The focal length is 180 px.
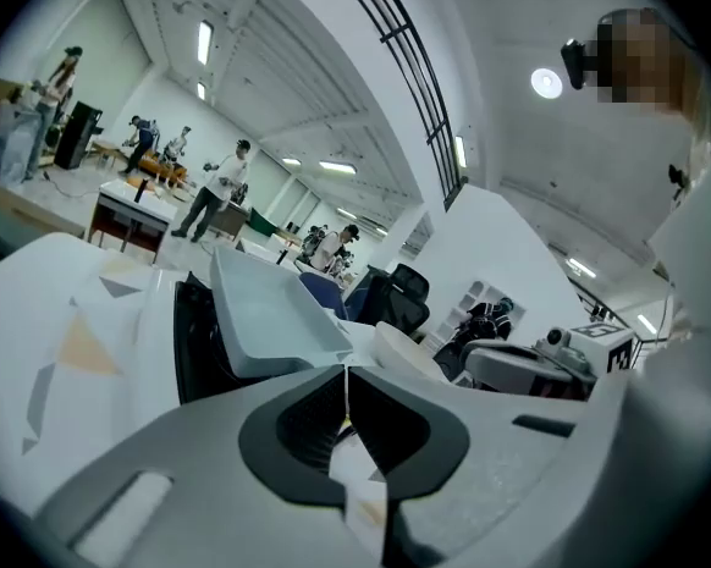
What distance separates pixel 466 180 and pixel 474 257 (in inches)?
75.72

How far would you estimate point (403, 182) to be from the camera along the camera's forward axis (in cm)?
299.9

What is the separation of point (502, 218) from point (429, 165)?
6.107 feet

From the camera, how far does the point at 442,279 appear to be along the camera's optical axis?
122.44 inches

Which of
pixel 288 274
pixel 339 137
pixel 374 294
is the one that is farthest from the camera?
pixel 339 137

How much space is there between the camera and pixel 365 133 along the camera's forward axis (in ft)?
7.38

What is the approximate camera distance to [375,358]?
1.962ft

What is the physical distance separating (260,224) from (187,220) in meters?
3.53

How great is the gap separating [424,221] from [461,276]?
4.109 feet

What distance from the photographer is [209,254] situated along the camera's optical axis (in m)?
2.38

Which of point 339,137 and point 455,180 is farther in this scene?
point 455,180

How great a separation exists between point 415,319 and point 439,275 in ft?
7.55

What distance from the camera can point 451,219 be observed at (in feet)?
10.86

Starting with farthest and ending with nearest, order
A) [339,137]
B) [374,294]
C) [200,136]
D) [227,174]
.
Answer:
[200,136], [339,137], [227,174], [374,294]

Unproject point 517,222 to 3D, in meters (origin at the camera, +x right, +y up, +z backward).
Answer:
(2.983, 1.098, -2.685)

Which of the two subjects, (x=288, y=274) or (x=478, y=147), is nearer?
(x=288, y=274)

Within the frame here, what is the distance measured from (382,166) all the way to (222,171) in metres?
2.55

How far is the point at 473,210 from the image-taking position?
313.7 centimetres

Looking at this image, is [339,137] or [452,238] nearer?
[339,137]

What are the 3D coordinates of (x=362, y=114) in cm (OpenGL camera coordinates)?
(10.1, 217.4, -185.3)

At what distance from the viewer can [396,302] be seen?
126.0 cm

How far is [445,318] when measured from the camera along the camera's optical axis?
2879 mm

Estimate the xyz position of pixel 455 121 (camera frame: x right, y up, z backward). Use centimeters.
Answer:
(183.6, 293.5, -245.5)
